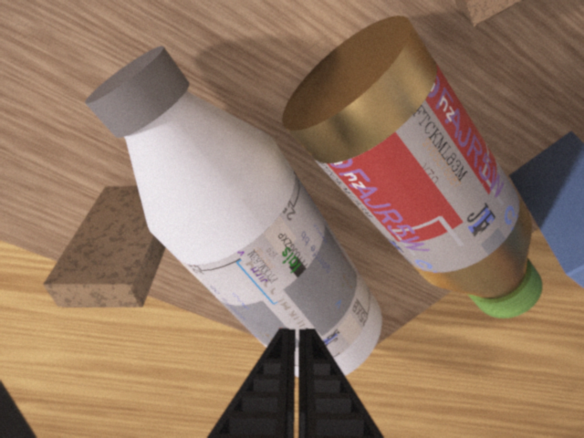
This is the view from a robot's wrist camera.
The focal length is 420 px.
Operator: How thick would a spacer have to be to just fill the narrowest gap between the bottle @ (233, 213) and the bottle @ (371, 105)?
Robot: 0.009 metres
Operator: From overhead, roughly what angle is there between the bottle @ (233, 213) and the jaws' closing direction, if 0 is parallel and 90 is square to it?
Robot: 62 deg
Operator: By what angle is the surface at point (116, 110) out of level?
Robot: 4 deg
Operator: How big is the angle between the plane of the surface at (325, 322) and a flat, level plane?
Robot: 33 deg
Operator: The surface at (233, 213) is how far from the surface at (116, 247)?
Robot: 0.059 metres
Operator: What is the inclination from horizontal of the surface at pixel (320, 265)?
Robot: 59 deg
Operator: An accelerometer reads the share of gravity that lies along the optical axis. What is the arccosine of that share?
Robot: 41 deg
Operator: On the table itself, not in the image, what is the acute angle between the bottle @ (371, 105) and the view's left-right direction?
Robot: 50 deg
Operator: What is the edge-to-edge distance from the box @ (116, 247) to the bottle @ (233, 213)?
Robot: 0.005 metres
